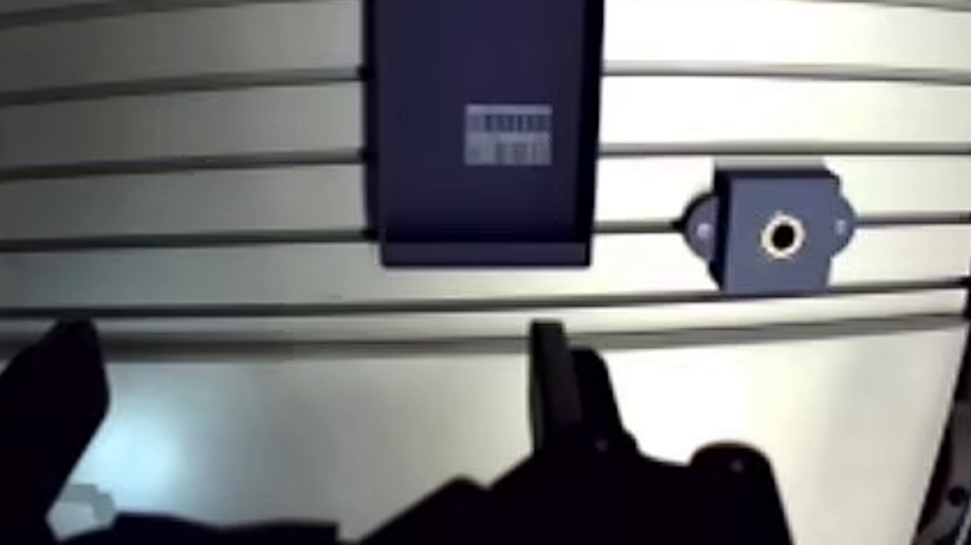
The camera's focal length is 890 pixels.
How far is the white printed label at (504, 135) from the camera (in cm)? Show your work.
Physical span ≈ 5.0 cm
Edges: (465, 135), (551, 135)
Span in the image = 551 - 465 = 86 px
Distance from the camera = focal length · physical span / span in the image = 890 · 5.0 / 86 = 51.7 cm
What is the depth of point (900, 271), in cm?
56.8
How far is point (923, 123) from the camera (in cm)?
53.0
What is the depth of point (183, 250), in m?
0.545
